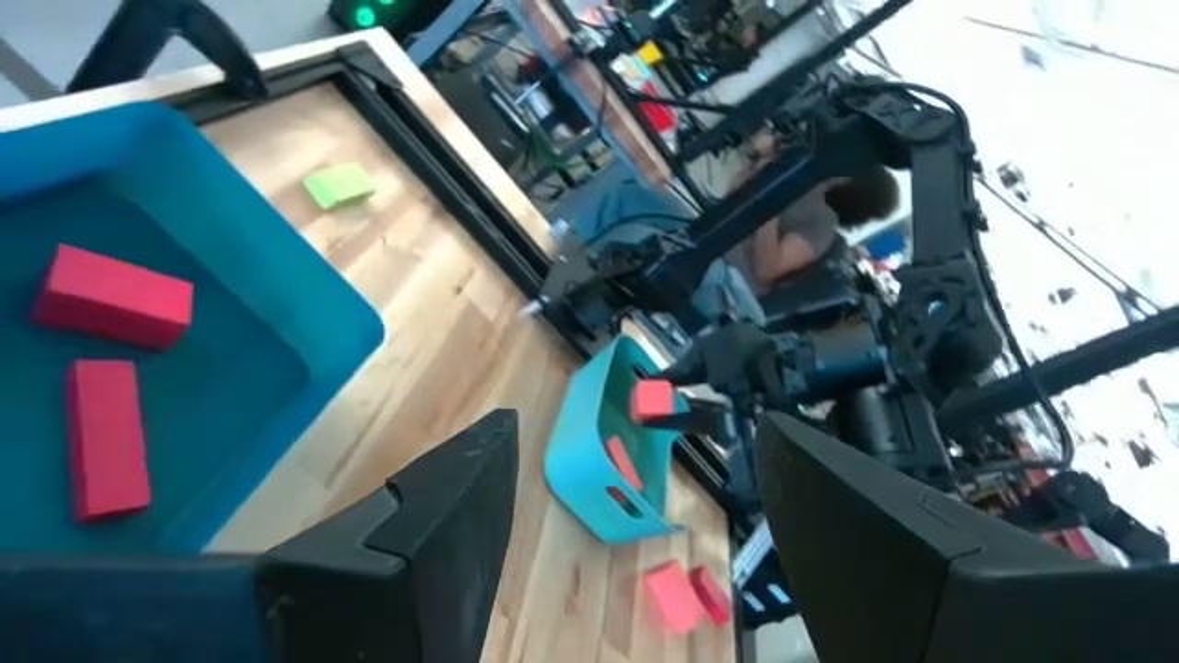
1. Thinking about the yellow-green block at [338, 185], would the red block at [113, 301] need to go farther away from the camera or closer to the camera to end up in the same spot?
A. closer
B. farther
B
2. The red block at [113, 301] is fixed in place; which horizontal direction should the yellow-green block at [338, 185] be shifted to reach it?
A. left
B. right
A
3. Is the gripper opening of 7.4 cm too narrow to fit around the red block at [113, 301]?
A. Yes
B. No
B
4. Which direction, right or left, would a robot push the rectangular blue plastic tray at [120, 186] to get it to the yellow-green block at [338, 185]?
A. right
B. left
A
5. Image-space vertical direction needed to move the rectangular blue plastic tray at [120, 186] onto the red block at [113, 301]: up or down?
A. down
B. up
A
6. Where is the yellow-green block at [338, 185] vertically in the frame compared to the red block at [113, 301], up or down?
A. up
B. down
A
